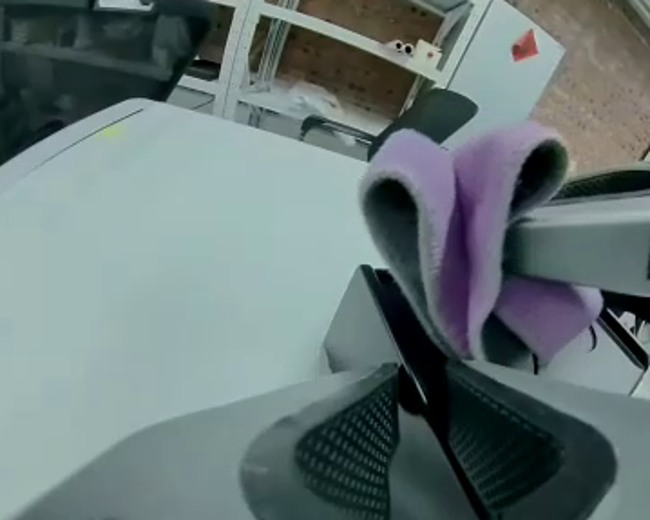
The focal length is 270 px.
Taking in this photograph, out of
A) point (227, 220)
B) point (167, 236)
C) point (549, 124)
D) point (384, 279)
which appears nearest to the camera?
point (384, 279)

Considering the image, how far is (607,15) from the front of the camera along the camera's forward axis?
845mm

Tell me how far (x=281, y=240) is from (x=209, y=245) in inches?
2.66

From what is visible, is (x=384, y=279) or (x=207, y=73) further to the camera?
(x=207, y=73)

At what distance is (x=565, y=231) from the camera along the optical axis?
0.218 ft

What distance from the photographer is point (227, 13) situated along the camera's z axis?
56.99 inches

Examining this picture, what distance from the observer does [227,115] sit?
132.5cm

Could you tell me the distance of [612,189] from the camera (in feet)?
0.268

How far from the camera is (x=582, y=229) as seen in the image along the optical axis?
0.062 m

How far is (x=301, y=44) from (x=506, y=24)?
4.241 ft

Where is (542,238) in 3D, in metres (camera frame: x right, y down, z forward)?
(0.074, -0.006, 0.074)

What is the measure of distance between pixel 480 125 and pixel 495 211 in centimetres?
159.0

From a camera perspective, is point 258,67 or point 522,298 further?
point 258,67

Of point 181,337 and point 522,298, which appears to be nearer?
point 522,298

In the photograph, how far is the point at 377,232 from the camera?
3.34 inches

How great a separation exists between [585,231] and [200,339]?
0.722 ft

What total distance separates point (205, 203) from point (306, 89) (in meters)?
1.430

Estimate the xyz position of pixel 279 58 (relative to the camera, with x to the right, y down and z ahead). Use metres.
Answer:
(-0.391, -1.328, 1.643)

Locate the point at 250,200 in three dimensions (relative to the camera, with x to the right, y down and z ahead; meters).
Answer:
(-0.085, -0.065, 0.315)

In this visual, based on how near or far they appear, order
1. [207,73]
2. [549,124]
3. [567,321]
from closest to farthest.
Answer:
[567,321] < [207,73] < [549,124]

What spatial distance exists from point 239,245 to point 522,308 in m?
0.234

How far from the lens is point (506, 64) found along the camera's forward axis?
971mm

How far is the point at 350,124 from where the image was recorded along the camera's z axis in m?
1.340
